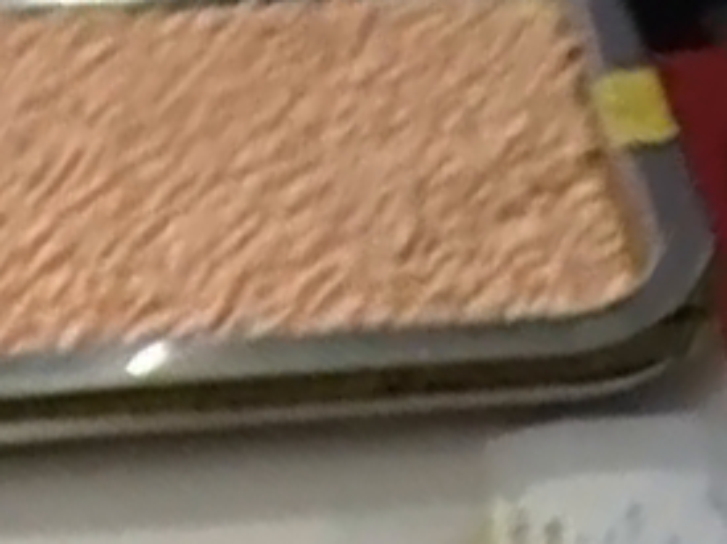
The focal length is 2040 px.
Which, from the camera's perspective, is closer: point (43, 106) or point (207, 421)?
point (207, 421)

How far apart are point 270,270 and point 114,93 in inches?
4.00

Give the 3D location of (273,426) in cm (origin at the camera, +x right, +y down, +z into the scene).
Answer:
(-2.0, 3.5, 45.4)

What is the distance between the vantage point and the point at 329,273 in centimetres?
47.3

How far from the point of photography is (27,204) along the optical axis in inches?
19.91

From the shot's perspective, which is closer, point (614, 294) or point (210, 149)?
point (614, 294)

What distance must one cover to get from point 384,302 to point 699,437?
0.256 ft

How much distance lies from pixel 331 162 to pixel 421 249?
0.137ft

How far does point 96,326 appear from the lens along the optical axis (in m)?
0.457

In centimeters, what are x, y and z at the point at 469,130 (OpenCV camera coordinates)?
(2.7, -3.6, 51.8)

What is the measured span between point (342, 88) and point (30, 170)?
85 mm

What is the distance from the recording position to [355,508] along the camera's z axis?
44.5 cm

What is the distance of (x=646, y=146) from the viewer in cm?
50.7

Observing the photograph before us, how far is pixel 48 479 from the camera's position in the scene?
44.6cm

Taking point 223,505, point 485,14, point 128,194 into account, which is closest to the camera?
point 223,505

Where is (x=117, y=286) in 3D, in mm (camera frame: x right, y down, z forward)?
(-57, 3, 471)

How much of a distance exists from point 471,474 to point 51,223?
12.2cm

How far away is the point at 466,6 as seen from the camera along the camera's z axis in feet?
1.856

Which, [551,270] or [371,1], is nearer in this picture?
[551,270]

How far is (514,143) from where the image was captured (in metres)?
0.511

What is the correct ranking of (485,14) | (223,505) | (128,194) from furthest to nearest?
(485,14) → (128,194) → (223,505)

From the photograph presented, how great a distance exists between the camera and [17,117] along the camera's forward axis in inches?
21.02

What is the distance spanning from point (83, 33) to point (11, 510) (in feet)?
0.549
